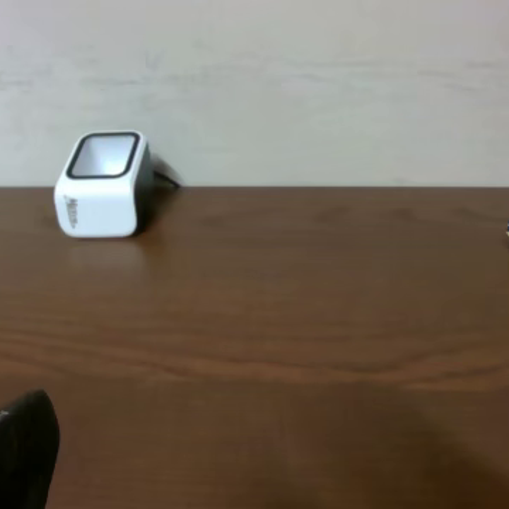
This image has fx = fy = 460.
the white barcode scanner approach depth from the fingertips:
40 centimetres
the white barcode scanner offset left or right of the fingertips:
19 centimetres left
